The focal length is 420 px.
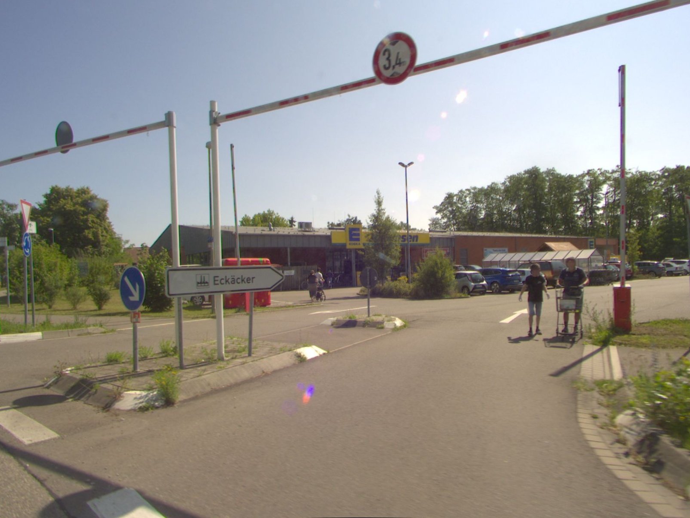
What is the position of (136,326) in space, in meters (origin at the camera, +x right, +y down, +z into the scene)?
(-5.78, 1.80, 11.91)

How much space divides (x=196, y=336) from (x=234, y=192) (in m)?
6.86

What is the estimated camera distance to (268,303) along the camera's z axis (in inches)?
790

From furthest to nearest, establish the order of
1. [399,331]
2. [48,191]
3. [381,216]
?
[48,191] > [381,216] > [399,331]

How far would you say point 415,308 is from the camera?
57.0 ft

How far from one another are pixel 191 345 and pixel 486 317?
9.24 meters

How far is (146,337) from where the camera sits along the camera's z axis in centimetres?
990

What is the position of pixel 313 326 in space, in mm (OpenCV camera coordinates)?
(-862, 1813, 11904)

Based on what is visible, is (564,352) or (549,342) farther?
(549,342)

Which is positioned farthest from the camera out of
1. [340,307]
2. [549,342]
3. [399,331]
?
[340,307]

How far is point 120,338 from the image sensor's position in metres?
9.88

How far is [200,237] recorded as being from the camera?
41.8 m

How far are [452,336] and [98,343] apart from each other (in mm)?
7671

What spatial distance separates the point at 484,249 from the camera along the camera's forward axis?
2263 inches

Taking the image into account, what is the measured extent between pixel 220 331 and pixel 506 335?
23.2 feet

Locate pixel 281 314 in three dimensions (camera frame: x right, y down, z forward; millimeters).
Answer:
(-2349, 1959, 15781)

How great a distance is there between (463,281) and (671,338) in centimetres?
1674

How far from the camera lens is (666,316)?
42.0 ft

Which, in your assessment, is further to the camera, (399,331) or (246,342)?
(399,331)

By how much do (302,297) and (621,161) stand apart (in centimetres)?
2080

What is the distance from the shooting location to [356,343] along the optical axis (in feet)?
29.4

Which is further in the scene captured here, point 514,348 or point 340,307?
point 340,307

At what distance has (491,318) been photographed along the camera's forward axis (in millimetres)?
13034
